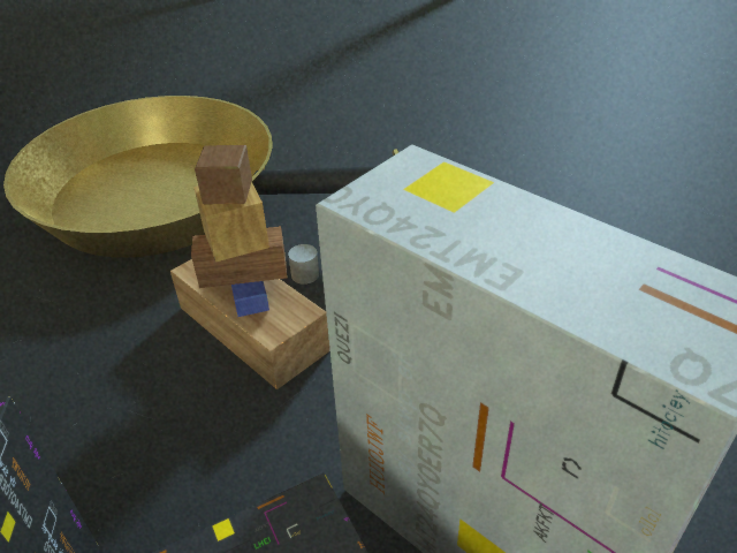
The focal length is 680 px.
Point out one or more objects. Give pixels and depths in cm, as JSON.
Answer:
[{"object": "cylinder", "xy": [304, 264], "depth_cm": 53.5}, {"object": "block", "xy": [234, 226], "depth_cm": 42.9}, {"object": "pan", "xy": [143, 173], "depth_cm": 67.7}]

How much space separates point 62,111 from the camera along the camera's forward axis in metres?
0.795

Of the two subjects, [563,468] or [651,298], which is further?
[563,468]

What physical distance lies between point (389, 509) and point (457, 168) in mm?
198

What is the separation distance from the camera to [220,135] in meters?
0.706

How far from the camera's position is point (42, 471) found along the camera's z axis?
317mm

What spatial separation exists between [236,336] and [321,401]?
0.075m

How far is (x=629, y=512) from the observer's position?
0.773 ft

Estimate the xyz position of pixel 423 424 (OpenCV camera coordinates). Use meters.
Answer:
(0.024, 0.066, 0.301)

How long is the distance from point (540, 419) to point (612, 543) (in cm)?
5.6

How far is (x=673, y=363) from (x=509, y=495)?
4.33 inches

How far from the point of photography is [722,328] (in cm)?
21.1

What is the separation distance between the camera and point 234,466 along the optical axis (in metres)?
0.421

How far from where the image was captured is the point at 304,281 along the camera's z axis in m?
0.547

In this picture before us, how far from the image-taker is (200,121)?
713 mm

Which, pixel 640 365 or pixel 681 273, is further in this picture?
pixel 681 273

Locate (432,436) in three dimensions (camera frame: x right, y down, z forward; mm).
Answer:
(28, 71, 301)

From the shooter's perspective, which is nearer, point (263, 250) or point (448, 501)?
point (448, 501)
